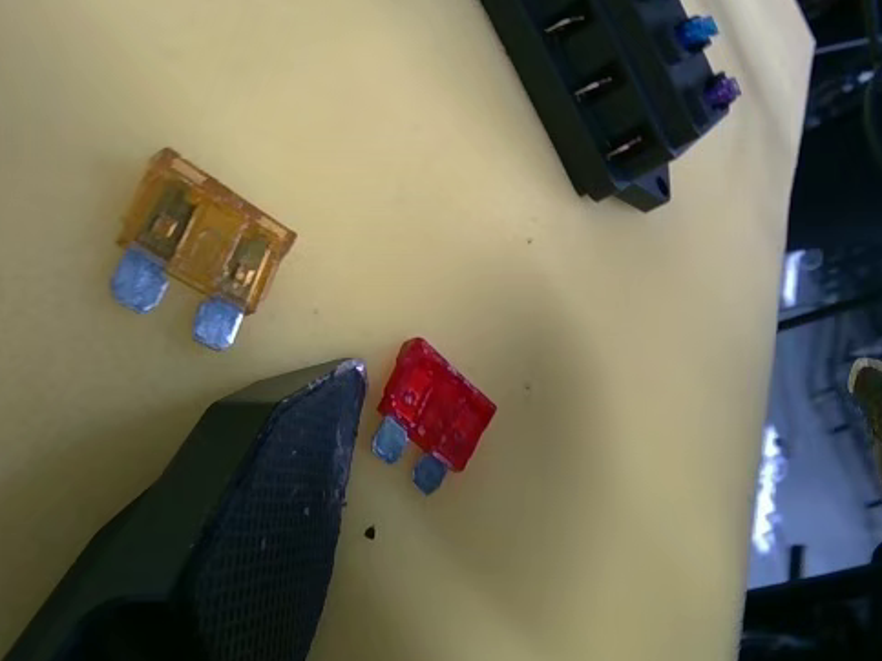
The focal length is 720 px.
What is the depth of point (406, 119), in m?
0.129
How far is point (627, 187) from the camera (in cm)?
17.4
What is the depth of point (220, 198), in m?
0.089
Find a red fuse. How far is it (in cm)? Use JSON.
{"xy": [433, 409], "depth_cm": 10.8}
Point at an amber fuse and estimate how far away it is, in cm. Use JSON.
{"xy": [201, 238], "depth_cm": 8.7}
